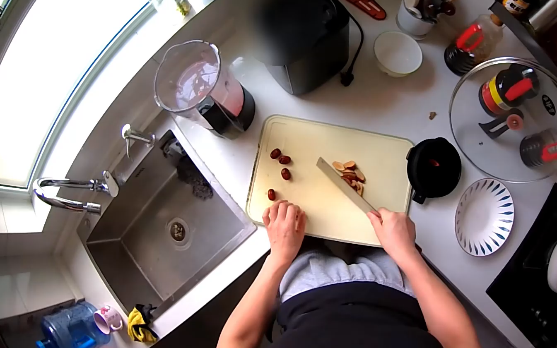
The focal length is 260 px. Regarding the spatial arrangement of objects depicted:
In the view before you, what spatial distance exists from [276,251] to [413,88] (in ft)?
1.737

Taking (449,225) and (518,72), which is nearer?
(518,72)

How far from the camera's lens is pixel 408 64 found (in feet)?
1.745

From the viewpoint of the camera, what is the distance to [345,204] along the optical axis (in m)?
0.582

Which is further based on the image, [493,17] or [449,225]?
[449,225]

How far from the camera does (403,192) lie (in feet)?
1.846

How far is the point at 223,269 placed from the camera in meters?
0.655

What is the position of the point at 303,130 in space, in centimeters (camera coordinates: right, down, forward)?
(5.9, -10.6, 61.2)

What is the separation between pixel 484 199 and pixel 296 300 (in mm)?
531

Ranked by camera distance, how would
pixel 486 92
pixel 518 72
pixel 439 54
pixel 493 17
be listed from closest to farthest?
pixel 493 17
pixel 518 72
pixel 486 92
pixel 439 54

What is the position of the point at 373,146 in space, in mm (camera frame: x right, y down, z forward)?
(229, -65, 583)

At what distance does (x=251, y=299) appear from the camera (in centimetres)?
46.6

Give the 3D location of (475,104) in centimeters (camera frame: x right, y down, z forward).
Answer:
(55.1, -18.6, 54.0)

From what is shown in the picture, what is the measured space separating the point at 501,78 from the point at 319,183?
55.5 cm

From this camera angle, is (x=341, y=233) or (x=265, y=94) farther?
(x=265, y=94)

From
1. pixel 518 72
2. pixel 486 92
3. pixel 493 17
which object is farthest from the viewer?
pixel 486 92

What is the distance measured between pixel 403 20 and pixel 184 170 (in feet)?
2.797

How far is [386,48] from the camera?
1.770 ft

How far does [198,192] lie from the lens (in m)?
0.853

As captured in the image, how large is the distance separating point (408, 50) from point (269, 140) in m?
0.425

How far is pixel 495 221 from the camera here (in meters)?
0.482

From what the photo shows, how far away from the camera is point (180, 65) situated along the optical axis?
2.147 ft

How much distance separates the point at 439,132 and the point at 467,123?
0.116m
